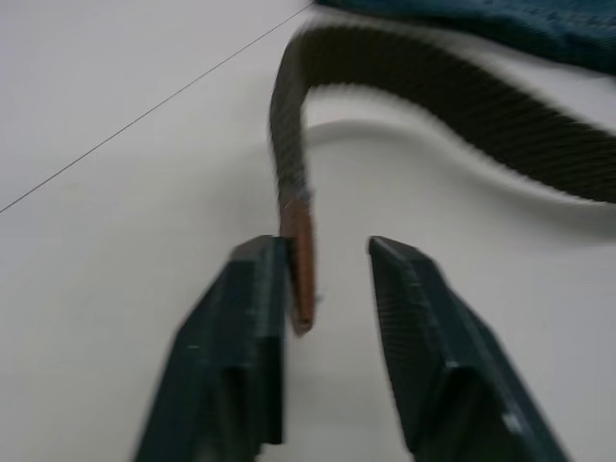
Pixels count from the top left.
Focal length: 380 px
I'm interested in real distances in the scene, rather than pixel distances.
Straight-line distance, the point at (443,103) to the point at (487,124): 0.020 m.
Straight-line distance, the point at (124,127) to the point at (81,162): 0.026 m.
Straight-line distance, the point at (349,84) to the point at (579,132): 0.089 m.
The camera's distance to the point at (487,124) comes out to 0.149 m.
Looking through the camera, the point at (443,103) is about 0.158 m away.
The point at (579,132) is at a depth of 0.133 m.
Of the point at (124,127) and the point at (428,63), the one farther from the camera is the point at (124,127).
